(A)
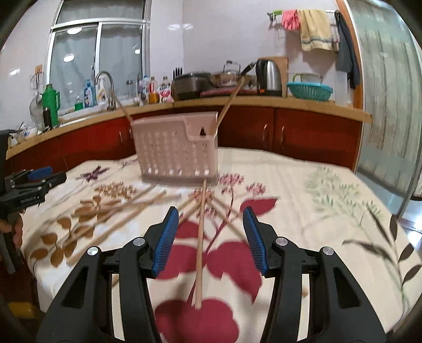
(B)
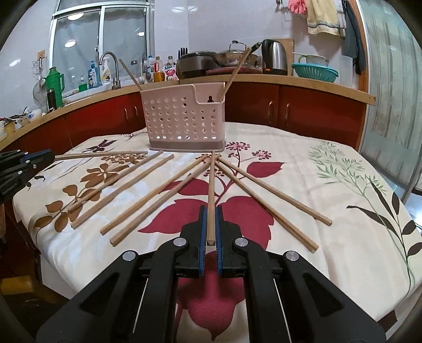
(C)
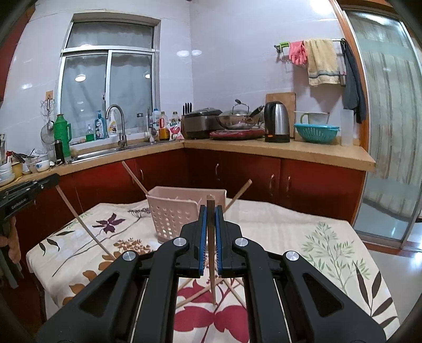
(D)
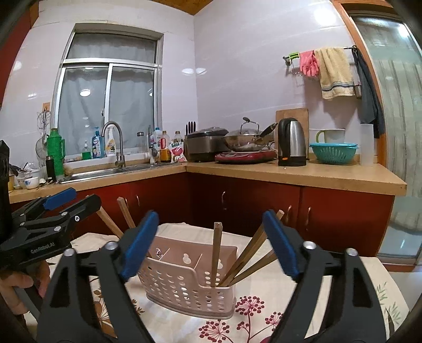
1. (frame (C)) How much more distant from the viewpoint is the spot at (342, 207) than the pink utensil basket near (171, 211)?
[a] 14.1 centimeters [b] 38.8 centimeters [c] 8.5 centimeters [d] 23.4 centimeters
[a] 14.1 centimeters
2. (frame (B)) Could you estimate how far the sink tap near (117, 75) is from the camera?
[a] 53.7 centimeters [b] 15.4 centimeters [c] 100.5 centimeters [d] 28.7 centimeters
[c] 100.5 centimeters
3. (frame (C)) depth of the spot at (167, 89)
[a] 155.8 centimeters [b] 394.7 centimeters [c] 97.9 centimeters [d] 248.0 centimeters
[a] 155.8 centimeters
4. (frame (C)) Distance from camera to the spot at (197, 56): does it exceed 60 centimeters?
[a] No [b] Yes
[b] Yes
